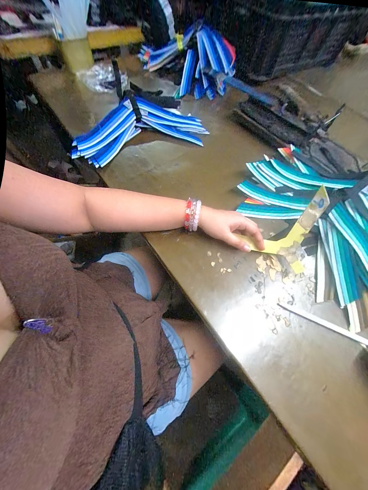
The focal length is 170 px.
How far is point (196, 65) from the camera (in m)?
0.527
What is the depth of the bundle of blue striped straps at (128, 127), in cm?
46.2
